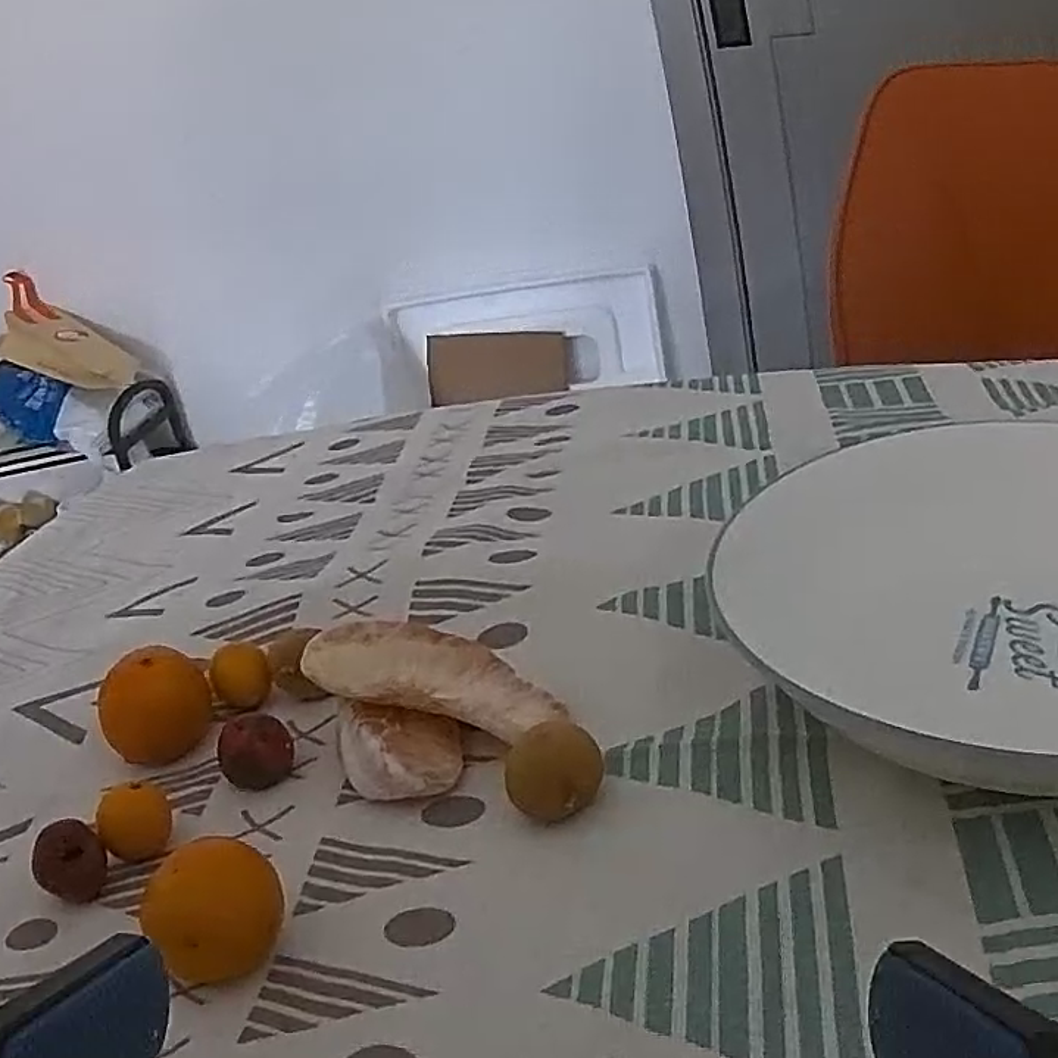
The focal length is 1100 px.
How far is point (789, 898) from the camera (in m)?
0.259
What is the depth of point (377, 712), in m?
0.333
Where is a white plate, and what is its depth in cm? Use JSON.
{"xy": [999, 605], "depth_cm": 33.9}
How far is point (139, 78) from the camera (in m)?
1.644
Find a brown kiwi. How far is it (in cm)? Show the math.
Pixel: (558, 764)
Edge pixels: (517, 808), (590, 736)
Size in the image = sqrt((590 - 517)**2 + (808 - 736)**2) = 103 px
Real size ~ 2.8 cm
Distance = focal length * real size / size in the image = 1100 * 2.8 / 103 = 29.9 cm
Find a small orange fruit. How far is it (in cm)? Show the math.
Pixel: (215, 904)
Edge pixels: (178, 850), (252, 971)
Size in the image = sqrt((252 - 178)**2 + (971 - 850)**2) = 142 px
Real size ~ 3.7 cm
Distance = focal length * real size / size in the image = 1100 * 3.7 / 142 = 28.7 cm
